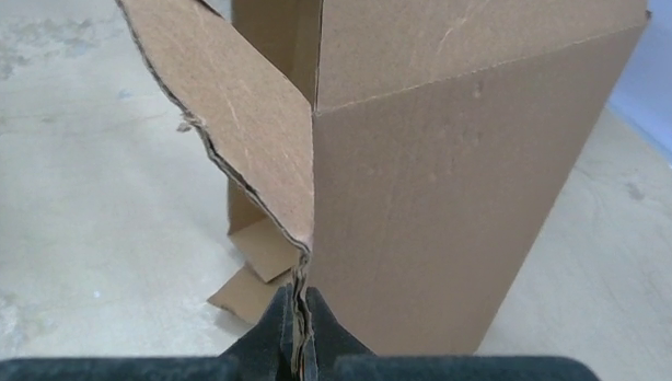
Q: Depth ordering question: point (221, 345) in front of point (76, 175) relative to the camera? Answer yes or no.
A: Yes.
Q: Depth ordering question: point (95, 9) in front of point (496, 62) relative to the camera? Answer yes or no.
A: No.
Q: Depth ordering question: point (64, 313) in front of point (324, 341) relative to the camera? Answer yes or no.
A: No.
Q: Estimate the camera's range to point (514, 36). (in cm) Leave out the unit.
A: 16.9
